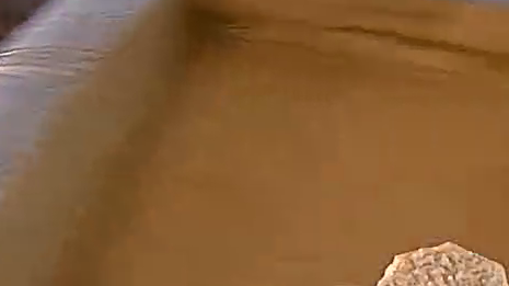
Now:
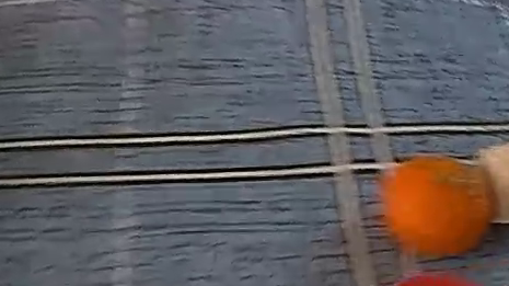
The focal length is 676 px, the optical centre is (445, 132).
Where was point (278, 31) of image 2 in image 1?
out of view
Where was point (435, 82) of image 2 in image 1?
out of view
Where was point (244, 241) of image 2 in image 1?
out of view
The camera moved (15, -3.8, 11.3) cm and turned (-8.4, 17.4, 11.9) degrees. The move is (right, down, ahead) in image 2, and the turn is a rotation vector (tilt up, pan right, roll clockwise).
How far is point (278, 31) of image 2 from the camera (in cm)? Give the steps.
Same point in image 1: out of view, so can't triangulate
Depth ≈ 25.3 cm
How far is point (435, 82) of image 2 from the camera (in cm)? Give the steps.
Same point in image 1: out of view, so can't triangulate
Depth ≈ 25.5 cm
